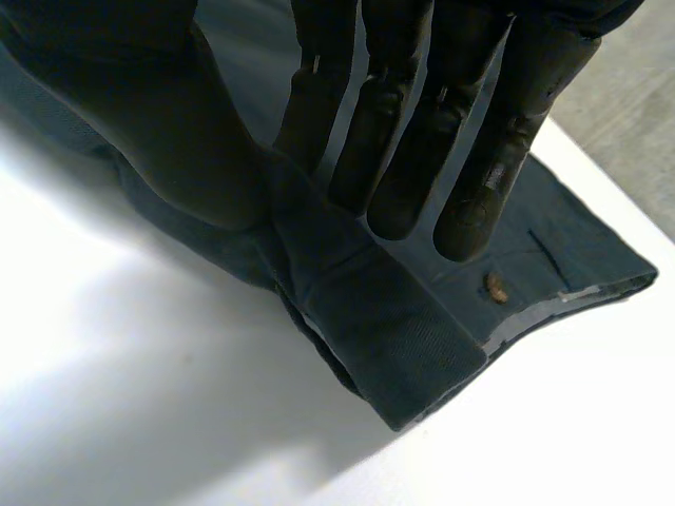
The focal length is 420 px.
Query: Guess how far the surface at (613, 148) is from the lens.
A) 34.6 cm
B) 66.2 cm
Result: B)
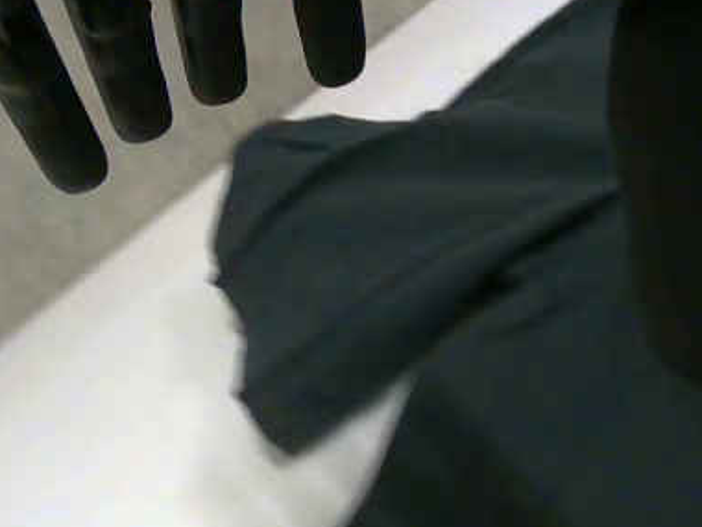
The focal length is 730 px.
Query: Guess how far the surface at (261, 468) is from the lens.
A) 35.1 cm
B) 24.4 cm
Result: A)
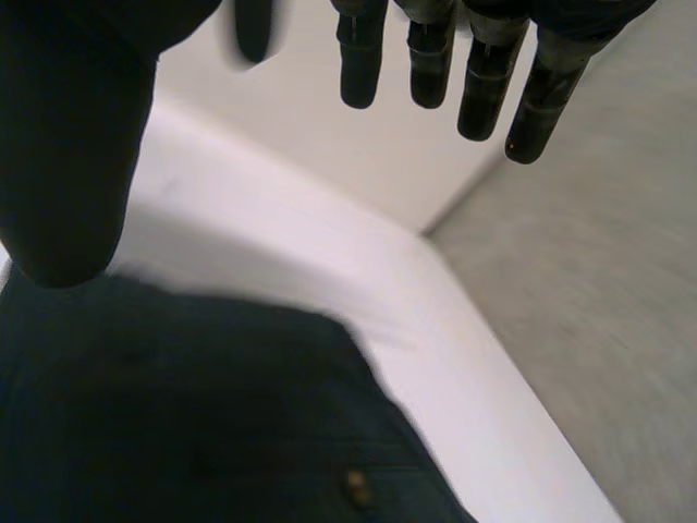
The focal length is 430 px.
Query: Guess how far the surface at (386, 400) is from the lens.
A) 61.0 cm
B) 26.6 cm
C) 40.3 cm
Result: C)
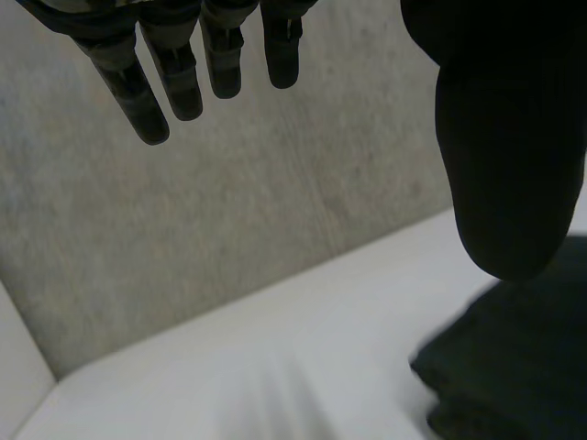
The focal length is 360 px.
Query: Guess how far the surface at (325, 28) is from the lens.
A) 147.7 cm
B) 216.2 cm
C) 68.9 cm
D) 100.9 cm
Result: C)
